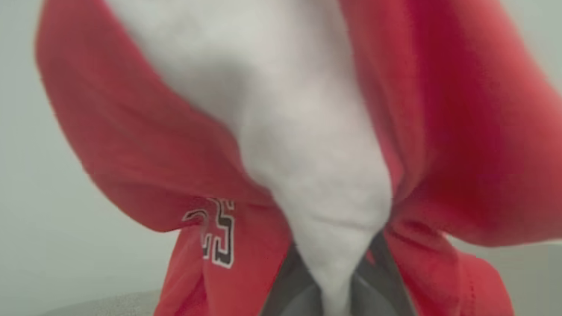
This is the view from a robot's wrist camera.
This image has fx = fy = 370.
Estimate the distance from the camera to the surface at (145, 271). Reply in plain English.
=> The surface at (145, 271) lies at roughly 61.1 cm from the camera.
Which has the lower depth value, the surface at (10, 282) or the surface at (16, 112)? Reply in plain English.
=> Of the surface at (10, 282) and the surface at (16, 112), the camera is closer to the surface at (16, 112).
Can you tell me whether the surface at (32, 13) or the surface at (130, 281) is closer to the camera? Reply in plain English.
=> Between the surface at (130, 281) and the surface at (32, 13), the nearer to the camera turns out to be the surface at (32, 13).
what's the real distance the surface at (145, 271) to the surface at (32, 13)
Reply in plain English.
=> The surface at (145, 271) and the surface at (32, 13) are 38.4 cm apart.
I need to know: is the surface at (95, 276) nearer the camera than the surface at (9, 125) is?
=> no
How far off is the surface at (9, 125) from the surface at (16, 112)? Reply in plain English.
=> The direct distance between the surface at (16, 112) and the surface at (9, 125) works out to 1.9 cm.
